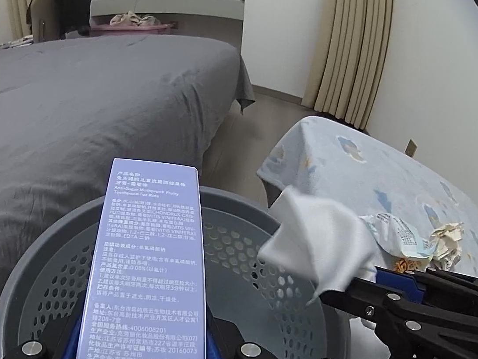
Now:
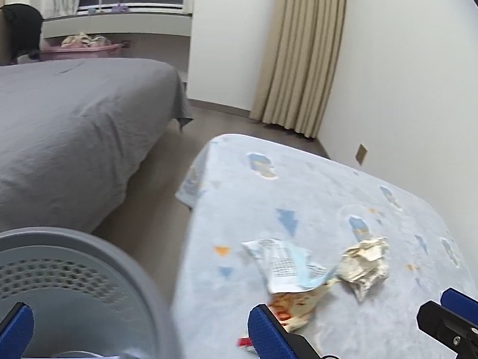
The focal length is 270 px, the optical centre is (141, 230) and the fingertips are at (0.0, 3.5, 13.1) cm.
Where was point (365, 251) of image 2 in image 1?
[450, 232]
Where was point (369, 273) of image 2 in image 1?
[451, 253]
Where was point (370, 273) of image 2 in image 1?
[452, 253]
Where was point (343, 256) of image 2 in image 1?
[432, 236]
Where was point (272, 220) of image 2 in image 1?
[373, 200]
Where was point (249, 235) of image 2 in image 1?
[360, 210]
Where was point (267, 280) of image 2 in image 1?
[387, 249]
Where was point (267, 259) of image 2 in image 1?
[387, 230]
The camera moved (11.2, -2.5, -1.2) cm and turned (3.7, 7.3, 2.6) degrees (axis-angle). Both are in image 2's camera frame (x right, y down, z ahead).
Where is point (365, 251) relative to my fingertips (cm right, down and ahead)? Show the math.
In image 1: (450, 232)
Lens distortion: too large to triangulate
Depth by eye ≈ 21.8 cm
Right of the camera ≈ 24.4 cm
Down from the camera ≈ 2.3 cm
From the fingertips = (right, down, depth) - fingertips = (24.4, 2.3, 21.8) - (0.0, 3.5, 13.1) = (24.4, -1.2, 8.7) cm
Between the fingers? no
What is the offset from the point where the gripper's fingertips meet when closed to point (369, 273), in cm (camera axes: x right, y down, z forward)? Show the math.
In image 1: (451, 253)
Lens distortion: too large to triangulate
Depth by eye ≈ 21.6 cm
Right of the camera ≈ 25.2 cm
Down from the camera ≈ 4.8 cm
From the fingertips = (right, down, depth) - fingertips = (25.2, 4.8, 21.6) - (0.0, 3.5, 13.1) = (25.2, 1.3, 8.5) cm
Between the fingers? no
